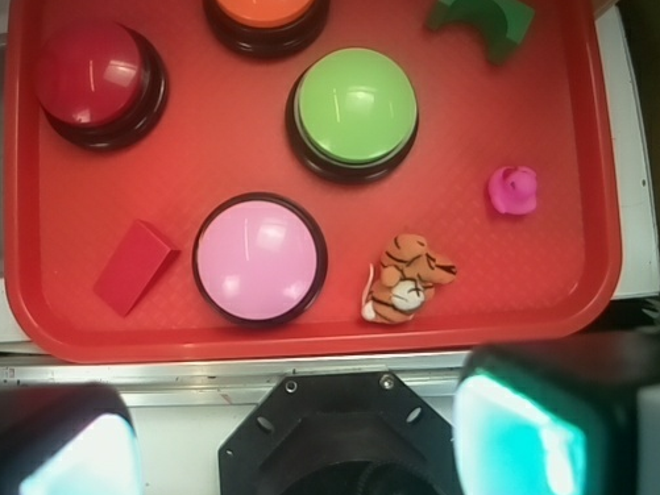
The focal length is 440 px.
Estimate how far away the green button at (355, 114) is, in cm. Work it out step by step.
Real size: about 7.8 cm
Endpoints: (355, 48), (355, 163)
Apparent size = 163 - 48 = 115 px
Depth = focal length * real size / apparent size = 440 * 7.8 / 115 = 29.8 cm
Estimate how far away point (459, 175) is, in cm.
31.4
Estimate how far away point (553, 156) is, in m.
0.32
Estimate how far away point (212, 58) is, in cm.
32.0
